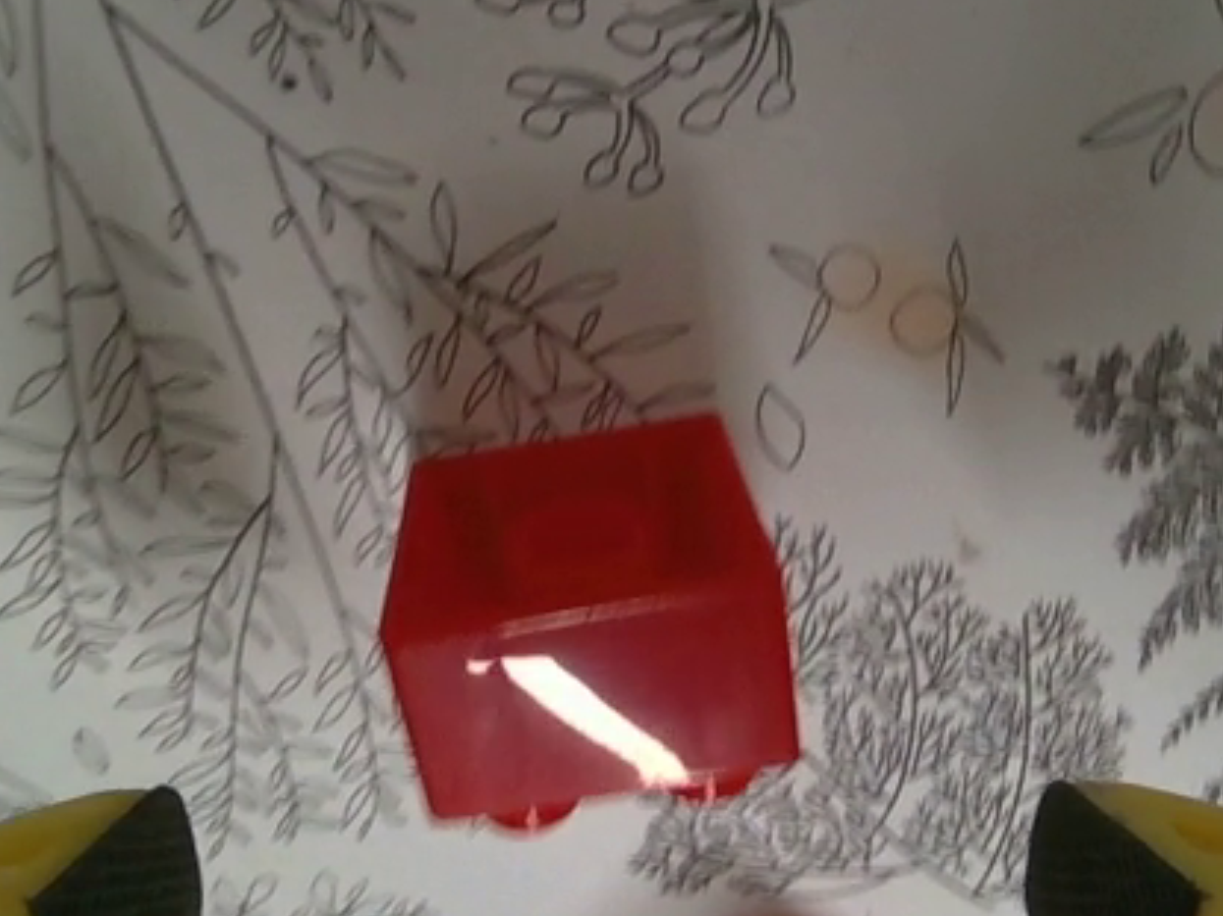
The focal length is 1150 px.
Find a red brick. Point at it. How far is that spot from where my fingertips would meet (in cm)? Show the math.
Where the fingertips would meet: pixel (612, 840), depth: about 9.4 cm
Red brick: pixel (587, 619), depth: about 8.7 cm
Forward = object depth - fingertip depth = 8.7 - 9.4 = -0.7 cm
Right of the fingertips: about -0.2 cm
Down from the fingertips: about -1.9 cm
Total distance = sqrt(forward^2 + right^2 + down^2) = sqrt((-0.7)^2 + (-0.2)^2 + (-1.9)^2) = 2.0 cm
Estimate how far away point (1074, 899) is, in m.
0.086
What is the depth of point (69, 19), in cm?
9.8
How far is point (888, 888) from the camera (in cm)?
14.2
